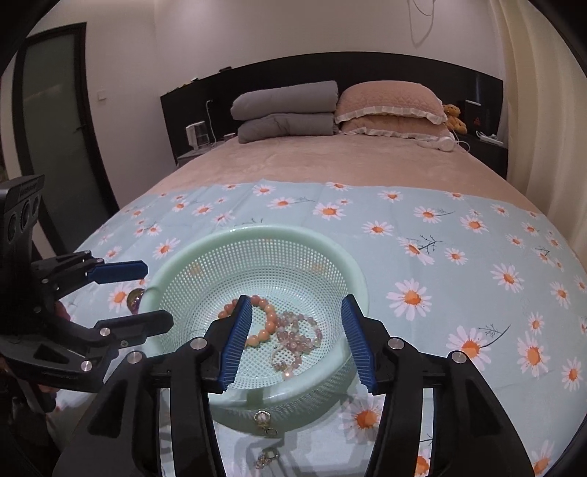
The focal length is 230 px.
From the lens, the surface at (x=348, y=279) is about 19.6 cm away.
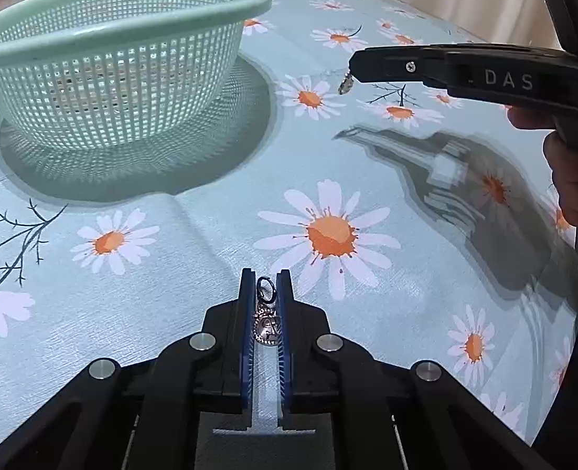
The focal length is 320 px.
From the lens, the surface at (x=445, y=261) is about 14.9 cm away.
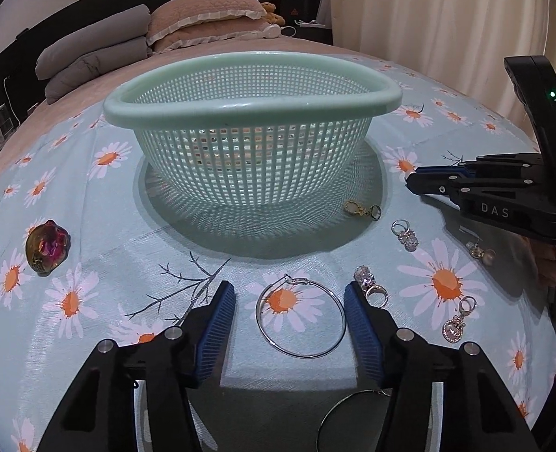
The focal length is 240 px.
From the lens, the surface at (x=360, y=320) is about 9.0 cm away.
